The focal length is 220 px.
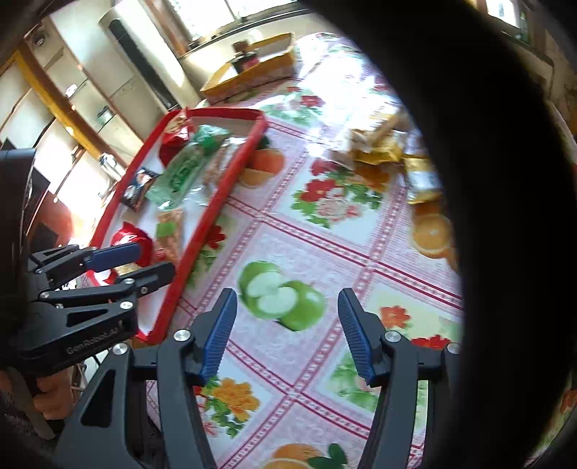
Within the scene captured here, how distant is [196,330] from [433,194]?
0.205 m

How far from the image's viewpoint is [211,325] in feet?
0.272

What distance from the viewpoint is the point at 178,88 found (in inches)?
53.66

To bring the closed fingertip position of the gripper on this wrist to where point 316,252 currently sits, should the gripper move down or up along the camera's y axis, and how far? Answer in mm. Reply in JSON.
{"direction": "up", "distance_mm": 24}

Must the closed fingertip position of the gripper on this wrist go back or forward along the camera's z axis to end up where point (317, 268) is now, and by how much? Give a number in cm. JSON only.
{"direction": "forward", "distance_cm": 5.7}

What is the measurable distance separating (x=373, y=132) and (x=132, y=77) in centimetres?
232.0

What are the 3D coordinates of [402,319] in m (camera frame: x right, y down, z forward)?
(0.087, 0.061, 0.144)

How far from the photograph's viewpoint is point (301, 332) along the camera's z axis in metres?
0.164

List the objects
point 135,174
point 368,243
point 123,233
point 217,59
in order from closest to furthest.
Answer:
point 368,243 → point 123,233 → point 135,174 → point 217,59

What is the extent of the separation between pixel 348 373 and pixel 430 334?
0.069 metres

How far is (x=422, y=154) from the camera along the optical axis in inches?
7.28

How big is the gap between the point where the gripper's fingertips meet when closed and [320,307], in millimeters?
51

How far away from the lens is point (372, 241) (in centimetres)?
18.1

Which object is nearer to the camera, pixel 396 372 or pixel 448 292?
pixel 396 372

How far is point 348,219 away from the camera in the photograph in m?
0.198

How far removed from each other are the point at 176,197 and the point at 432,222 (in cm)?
28.0

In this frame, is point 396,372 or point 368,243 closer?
point 396,372

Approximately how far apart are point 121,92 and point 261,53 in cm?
185.5

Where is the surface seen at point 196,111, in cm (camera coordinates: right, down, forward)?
(-13.5, -19.0, 27.5)

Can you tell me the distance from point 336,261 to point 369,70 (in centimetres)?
37.3

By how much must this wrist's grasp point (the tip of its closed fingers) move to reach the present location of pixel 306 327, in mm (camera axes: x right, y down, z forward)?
(14, 34, 35)

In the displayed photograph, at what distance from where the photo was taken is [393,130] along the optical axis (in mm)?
200

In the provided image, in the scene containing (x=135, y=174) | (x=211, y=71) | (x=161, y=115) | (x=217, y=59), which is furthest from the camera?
(x=161, y=115)

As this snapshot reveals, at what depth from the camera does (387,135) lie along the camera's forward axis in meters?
0.199

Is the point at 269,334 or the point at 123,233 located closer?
the point at 269,334

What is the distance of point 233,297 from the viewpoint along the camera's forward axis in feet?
0.362

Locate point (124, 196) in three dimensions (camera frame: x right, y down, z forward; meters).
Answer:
(-0.238, -0.063, 0.260)
